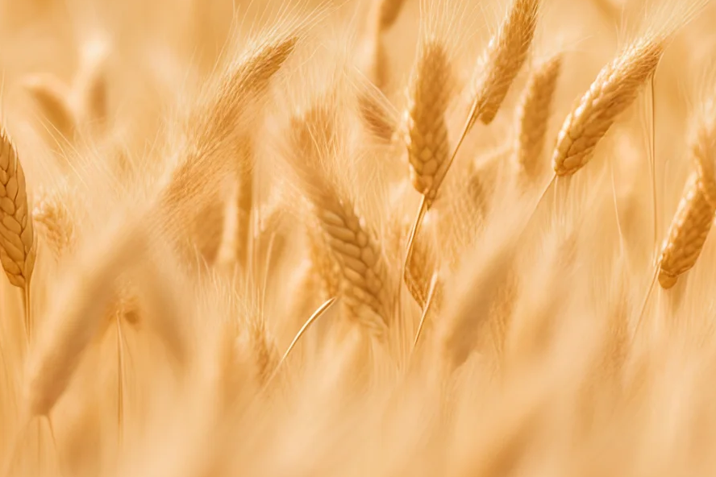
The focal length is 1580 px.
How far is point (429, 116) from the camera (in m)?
0.685
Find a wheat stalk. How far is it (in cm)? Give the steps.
Position in the image: (535, 117)
Edge pixels: (524, 179), (547, 58)
Apparent size = sqrt((547 - 524)**2 + (179 - 58)**2) = 123 px
Actual size ~ 6.1 cm
Depth = focal length * actual size / apparent size = 1580 * 6.1 / 123 = 78.4 cm
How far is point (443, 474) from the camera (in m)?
0.598
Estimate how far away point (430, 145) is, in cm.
68.1
